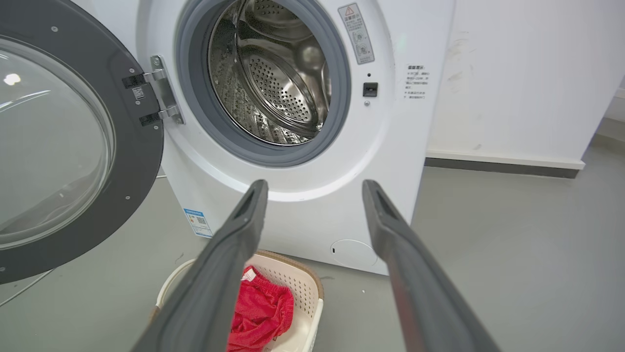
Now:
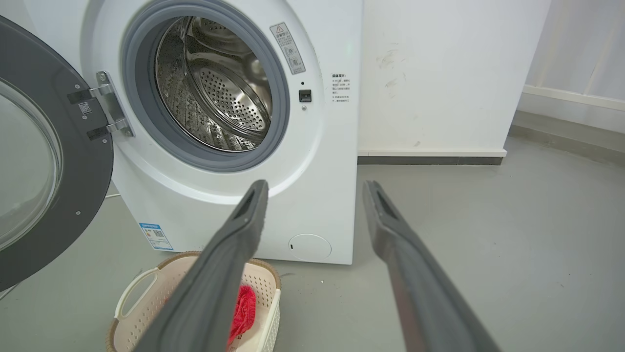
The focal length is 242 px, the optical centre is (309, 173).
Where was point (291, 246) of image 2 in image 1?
[333, 250]
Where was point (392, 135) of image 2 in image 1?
[449, 135]
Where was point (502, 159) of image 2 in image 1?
[577, 172]
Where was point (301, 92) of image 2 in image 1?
[365, 85]
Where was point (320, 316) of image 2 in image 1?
[359, 329]
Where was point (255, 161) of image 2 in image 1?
[306, 157]
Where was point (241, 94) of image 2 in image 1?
[289, 83]
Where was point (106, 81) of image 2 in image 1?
[160, 66]
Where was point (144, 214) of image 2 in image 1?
[190, 201]
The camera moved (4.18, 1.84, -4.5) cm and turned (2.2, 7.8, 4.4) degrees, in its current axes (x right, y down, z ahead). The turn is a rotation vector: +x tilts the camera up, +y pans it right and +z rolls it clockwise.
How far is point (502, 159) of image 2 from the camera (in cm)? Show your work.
In image 1: (577, 172)
Lens distortion: too large to triangulate
Depth ~ 110.2 cm
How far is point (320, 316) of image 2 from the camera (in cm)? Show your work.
In image 1: (359, 329)
Lens distortion: small
Corrected for the turn = (359, 329) rotated by (-2.2, -7.8, -4.4) degrees = (338, 336)
Shift in y = 336 - 316 = 20 px
Pixels from centre = 336 - 173 = 163 px
Depth = (focal length * move down - pixels from centre * move ahead) / shift = (242 * 1.84 - 163 * (-4.5)) / 20 = (445.28 - (-733.5)) / 20 = 1178.78 / 20 = 58.9 cm
